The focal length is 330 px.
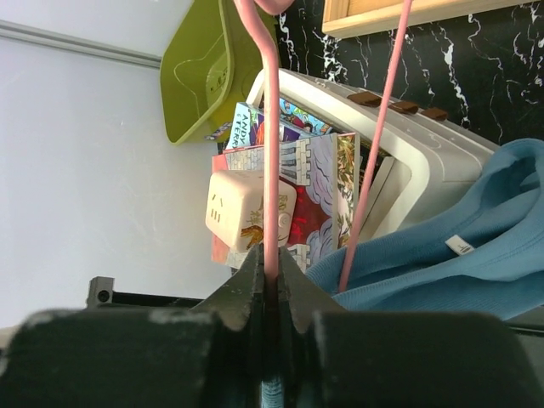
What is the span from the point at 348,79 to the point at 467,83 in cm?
22.2

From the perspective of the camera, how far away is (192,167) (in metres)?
1.016

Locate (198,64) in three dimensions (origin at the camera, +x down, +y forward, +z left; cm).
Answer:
(-42.8, 98.7, 22.9)

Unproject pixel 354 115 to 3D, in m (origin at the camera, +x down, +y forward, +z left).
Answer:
(-0.087, 0.314, -0.075)

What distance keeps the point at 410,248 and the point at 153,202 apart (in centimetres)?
81.3

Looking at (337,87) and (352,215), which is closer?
(352,215)

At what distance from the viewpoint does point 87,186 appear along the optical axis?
844 mm

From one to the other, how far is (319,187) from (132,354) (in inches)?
9.50

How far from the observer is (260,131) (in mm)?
384

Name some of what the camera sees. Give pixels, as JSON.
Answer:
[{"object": "hanger", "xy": [271, 144]}]

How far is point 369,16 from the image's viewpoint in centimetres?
52.8

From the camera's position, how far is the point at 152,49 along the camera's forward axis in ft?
3.108

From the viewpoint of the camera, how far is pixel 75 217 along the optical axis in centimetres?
81.6

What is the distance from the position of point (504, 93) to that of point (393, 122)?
0.223 metres

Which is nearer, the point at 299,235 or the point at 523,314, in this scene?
the point at 299,235

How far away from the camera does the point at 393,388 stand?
0.030 m

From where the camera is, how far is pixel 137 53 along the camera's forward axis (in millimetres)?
948

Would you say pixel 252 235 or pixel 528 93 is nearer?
pixel 252 235
